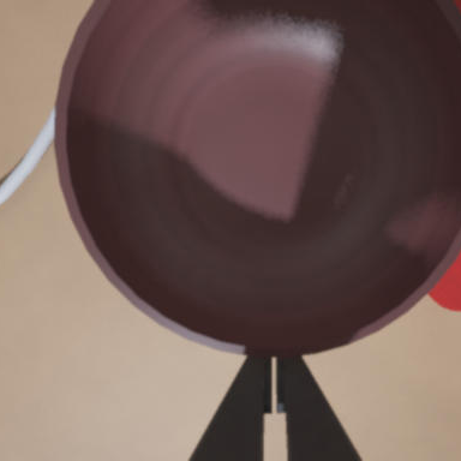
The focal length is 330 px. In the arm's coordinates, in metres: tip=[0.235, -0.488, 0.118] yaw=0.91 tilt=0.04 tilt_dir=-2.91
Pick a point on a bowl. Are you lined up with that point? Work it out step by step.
Bowl: pixel (274, 161)
Going straight down, the gripper lands at: (275, 319)
Offset right in the image ≈ 0.002 m
Offset up in the image ≈ 0.061 m
Image right, in the arm's axes = (cos(yaw), sin(yaw)) = (cos(0.91), sin(0.91)) = (0.614, 0.790)
Image up, in the arm's axes = (-sin(yaw), cos(yaw)) = (-0.790, 0.614)
Move = offset right × image right + offset up × image up = 0.002 × (0.614, 0.790) + 0.061 × (-0.790, 0.614) = (-0.047, 0.039) m
Goal = tip + move = (0.235, -0.488) + (-0.047, 0.039) = (0.188, -0.449) m
Length of the move = √((-0.047)² + 0.039²) = 0.061 m
Lined up (within 0.02 m)? 0.061 ≥ 0.02, so no
